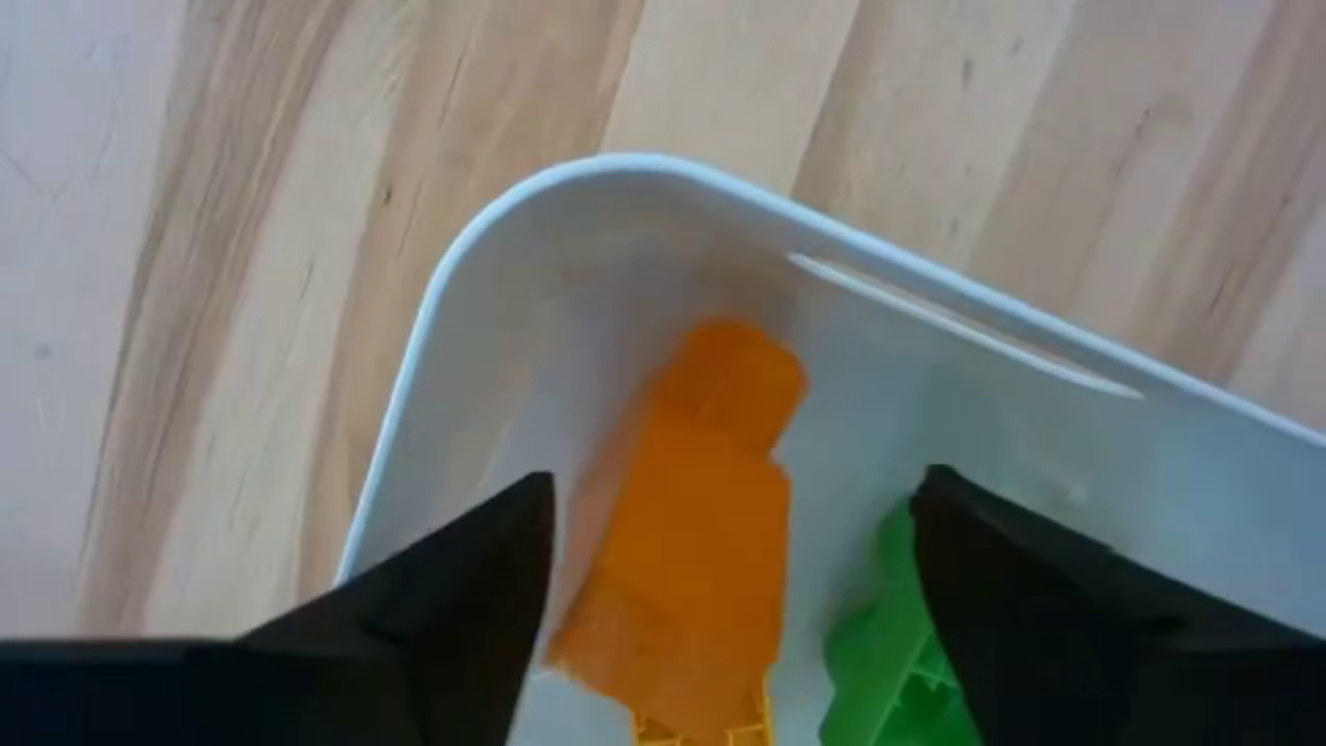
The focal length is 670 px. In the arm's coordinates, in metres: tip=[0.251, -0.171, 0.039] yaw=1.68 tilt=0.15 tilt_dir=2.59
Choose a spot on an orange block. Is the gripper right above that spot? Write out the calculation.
Orange block: pixel (695, 517)
Spot straight below the gripper: (729, 492)
Offset right in the image ≈ -0.006 m
Offset up in the image ≈ -0.002 m
Image right, in the arm's axes = (cos(yaw), sin(yaw)) = (cos(1.68), sin(1.68)) = (-0.109, 0.994)
Image up, in the arm's axes = (-sin(yaw), cos(yaw)) = (-0.994, -0.109)
Move = offset right × image right + offset up × image up = -0.006 × (-0.109, 0.994) + (-0.002) × (-0.994, -0.109) = (0.003, -0.006) m
Target = tip + move = (0.251, -0.171) + (0.003, -0.006) = (0.254, -0.177) m
Distance to move = √(0.003² + (-0.006)²) = 0.007 m
Lined up (within 0.02 m)? 0.007 < 0.02, so yes
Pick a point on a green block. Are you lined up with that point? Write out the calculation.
Green block: pixel (900, 643)
Spot straight below the gripper: (729, 492)
Offset right in the image ≈ 0.039 m
Offset up in the image ≈ -0.040 m
Image right, in the arm's axes = (cos(yaw), sin(yaw)) = (cos(1.68), sin(1.68)) = (-0.109, 0.994)
Image up, in the arm's axes = (-sin(yaw), cos(yaw)) = (-0.994, -0.109)
Move = offset right × image right + offset up × image up = 0.039 × (-0.109, 0.994) + (-0.040) × (-0.994, -0.109) = (0.036, 0.043) m
Target = tip + move = (0.251, -0.171) + (0.036, 0.043) = (0.287, -0.128) m
Distance to move = √(0.036² + 0.043²) = 0.056 m
Lined up (within 0.02 m)? 0.056 ≥ 0.02, so no
